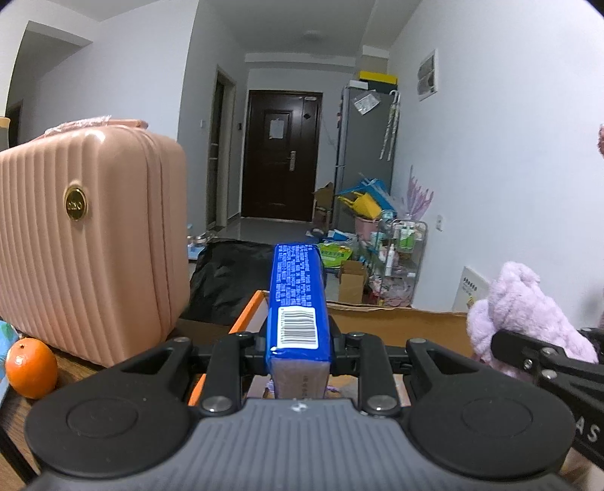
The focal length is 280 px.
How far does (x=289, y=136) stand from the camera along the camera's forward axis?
4.169m

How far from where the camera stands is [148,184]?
0.677ft

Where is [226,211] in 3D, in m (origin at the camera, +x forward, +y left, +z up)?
(3.751, 1.016, 0.558)

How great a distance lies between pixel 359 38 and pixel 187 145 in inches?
97.18

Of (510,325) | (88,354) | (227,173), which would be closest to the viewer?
(510,325)

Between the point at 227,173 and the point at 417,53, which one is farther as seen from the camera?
the point at 227,173

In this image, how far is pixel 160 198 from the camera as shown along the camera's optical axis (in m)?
0.230

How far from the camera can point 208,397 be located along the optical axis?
62 mm

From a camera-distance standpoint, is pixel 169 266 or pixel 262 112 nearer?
pixel 169 266

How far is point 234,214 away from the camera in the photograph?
4382 mm

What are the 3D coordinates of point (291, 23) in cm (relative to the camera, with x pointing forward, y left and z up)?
(253.3, 10.7, 269.9)

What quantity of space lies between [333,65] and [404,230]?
3.308 metres

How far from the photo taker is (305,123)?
409.2 cm

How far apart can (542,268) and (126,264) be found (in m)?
1.037

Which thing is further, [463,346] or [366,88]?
[366,88]

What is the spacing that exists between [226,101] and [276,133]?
1029mm

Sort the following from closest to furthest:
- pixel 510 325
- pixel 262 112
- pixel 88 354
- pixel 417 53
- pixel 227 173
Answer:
pixel 510 325
pixel 88 354
pixel 417 53
pixel 227 173
pixel 262 112

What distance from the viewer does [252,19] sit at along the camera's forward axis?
7.920 ft

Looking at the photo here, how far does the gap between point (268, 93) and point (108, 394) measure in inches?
184.23

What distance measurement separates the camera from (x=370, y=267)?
6.825ft

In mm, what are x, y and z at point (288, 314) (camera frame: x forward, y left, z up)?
(111, 5, -25)

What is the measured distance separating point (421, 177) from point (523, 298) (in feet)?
6.471

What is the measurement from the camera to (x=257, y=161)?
4.302 meters
